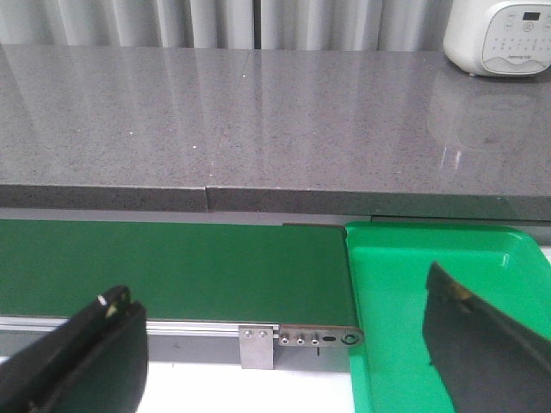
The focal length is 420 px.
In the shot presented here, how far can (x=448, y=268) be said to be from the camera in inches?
22.32

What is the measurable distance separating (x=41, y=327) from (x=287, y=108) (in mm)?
519

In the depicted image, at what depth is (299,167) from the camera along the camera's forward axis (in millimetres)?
599

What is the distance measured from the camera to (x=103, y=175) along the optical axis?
0.579 metres

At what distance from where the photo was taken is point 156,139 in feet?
2.189

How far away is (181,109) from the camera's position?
764 millimetres

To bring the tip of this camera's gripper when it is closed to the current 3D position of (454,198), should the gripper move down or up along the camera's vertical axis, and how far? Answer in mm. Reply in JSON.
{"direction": "up", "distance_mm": 30}

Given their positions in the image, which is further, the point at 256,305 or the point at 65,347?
the point at 256,305

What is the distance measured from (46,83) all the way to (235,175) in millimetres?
540

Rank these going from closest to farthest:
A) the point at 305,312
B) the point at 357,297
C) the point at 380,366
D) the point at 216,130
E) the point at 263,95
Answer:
the point at 305,312, the point at 380,366, the point at 357,297, the point at 216,130, the point at 263,95

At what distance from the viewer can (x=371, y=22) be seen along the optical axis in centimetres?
102.8

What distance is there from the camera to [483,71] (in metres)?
0.861

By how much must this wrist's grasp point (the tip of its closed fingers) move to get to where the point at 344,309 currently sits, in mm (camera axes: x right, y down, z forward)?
(69, 81, 307)

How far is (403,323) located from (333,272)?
0.110m

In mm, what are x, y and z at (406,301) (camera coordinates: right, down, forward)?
(164, 128, 520)

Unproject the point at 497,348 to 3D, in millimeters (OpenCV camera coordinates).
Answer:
(43, 29, 82)

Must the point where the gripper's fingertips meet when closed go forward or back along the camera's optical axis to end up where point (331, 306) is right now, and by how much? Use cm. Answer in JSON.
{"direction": "forward", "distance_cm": 31.1}

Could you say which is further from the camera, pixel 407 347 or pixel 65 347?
pixel 407 347

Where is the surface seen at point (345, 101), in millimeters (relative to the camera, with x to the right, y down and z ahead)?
(137, -177, 795)

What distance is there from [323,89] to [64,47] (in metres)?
0.678

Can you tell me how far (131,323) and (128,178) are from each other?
1.633ft

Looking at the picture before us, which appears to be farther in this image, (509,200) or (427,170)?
(427,170)

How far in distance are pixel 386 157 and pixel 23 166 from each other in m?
0.517

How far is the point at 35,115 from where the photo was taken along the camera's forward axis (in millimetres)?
739

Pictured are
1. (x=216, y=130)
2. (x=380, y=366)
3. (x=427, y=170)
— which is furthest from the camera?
(x=216, y=130)

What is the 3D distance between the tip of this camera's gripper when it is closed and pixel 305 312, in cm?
31.6

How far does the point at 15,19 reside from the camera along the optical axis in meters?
1.063
